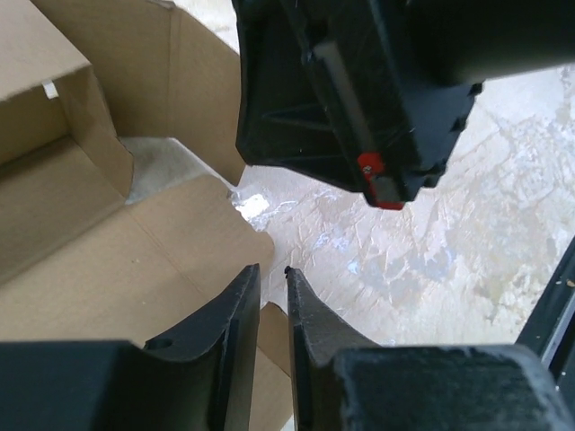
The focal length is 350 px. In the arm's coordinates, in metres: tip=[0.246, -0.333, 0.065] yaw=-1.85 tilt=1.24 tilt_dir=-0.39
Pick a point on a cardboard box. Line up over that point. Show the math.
Cardboard box: at (94, 267)
Where the gripper would land: (247, 296)
Offset right in the picture ≈ -0.078 m
Offset up in the picture ≈ 0.011 m
Picture right, in the arm's axes = (cos(yaw), sin(yaw)) = (cos(-1.85), sin(-1.85)) = (-0.276, -0.961)
Picture up, in the arm's axes = (-sin(yaw), cos(yaw)) = (0.961, -0.276)
Move = offset right × picture right + offset up × picture up = -0.078 × (-0.276, -0.961) + 0.011 × (0.961, -0.276) = (0.032, 0.072) m
Target = tip + move = (0.246, -0.333) + (0.032, 0.072) = (0.278, -0.261) m
Distance to move = √(0.032² + 0.072²) = 0.079 m
Already lined up (within 0.02 m)? 0.079 ≥ 0.02, so no
